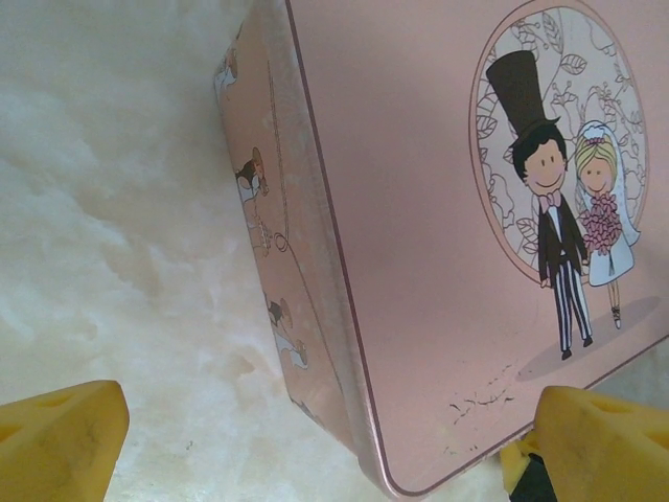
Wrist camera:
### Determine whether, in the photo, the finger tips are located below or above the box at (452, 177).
below

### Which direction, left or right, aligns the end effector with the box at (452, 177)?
right

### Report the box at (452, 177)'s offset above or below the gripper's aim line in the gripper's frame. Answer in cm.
3.5cm up

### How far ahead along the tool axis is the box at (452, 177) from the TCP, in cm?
6.6cm

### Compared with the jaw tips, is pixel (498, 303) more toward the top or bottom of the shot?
top

